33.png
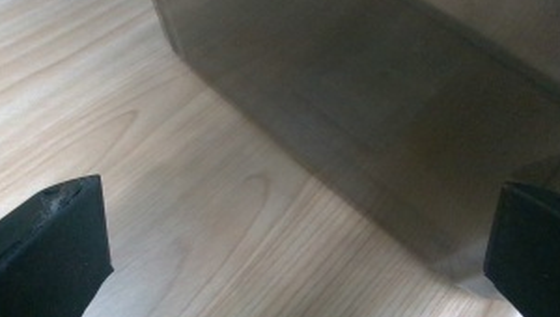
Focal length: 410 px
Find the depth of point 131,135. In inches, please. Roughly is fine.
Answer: 7 inches
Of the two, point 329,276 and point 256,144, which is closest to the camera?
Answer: Point 329,276
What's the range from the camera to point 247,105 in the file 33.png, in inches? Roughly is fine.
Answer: 7 inches
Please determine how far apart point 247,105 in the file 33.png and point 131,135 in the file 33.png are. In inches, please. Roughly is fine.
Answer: 2 inches
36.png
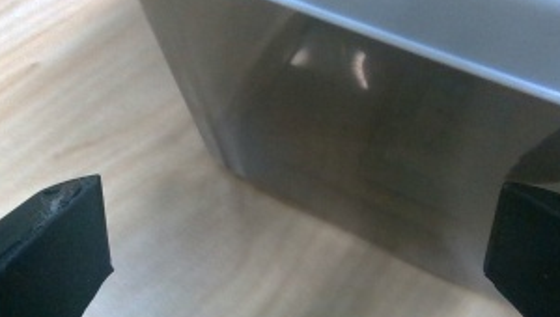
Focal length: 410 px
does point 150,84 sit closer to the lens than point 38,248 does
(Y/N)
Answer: N
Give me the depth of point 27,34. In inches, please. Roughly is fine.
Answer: 9 inches
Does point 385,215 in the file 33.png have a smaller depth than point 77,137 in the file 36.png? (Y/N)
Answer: Y
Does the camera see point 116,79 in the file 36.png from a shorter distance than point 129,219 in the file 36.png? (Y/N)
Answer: N
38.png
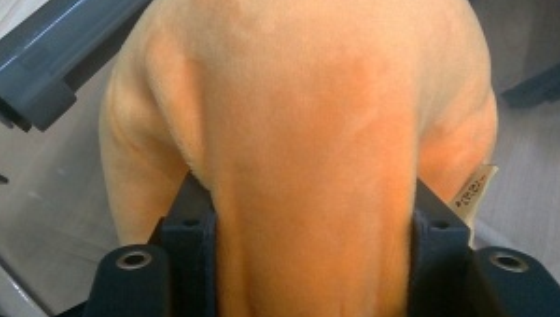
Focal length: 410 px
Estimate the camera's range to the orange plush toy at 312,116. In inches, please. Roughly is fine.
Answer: 3 inches
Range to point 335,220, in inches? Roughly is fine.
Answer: 3 inches
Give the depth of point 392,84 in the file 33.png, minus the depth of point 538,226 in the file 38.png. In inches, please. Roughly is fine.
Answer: -5 inches
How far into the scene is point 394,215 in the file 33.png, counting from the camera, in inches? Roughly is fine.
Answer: 6 inches
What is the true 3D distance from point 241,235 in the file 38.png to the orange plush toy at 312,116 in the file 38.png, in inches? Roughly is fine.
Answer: 1 inch
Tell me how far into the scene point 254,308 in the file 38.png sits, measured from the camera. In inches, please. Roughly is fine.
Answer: 3 inches
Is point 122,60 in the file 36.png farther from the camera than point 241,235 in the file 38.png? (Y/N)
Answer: Y
